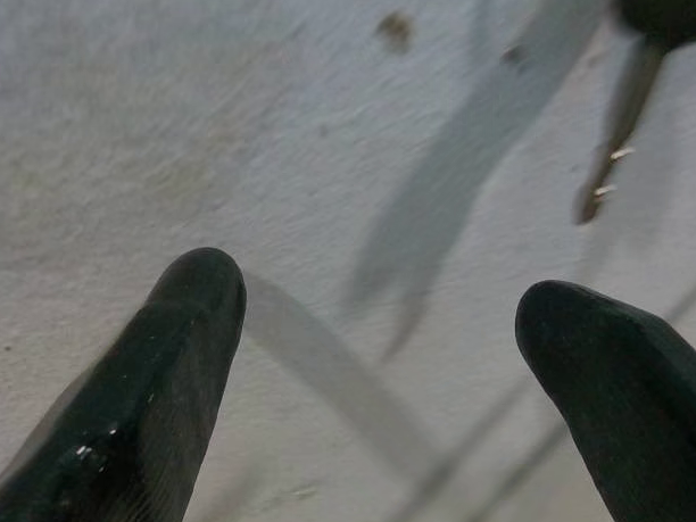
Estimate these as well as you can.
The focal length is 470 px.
I want the depth gap: how far behind the surface at 93,151 is the surface at 274,505?
1) 67 mm
2) 44 mm
3) 103 mm
Answer: 3
I want the depth gap: how far behind the surface at 213,415 is the surface at 481,176?
1) 15 mm
2) 27 mm
Answer: 2
I want the depth gap: how far behind the surface at 615,391 is the surface at 348,179?
1) 51 mm
2) 33 mm
Answer: 2
How far does the surface at 348,179 sit from the surface at 213,415?
1) 96 mm
2) 279 mm
3) 57 mm
4) 164 mm
Answer: 3
The surface at 331,49 is how far from the camera?
1) 88 mm
2) 157 mm
Answer: 1
The surface at 615,391 is how far from the surface at 331,49?
1) 77 mm
2) 41 mm
3) 22 mm
4) 144 mm
Answer: 1
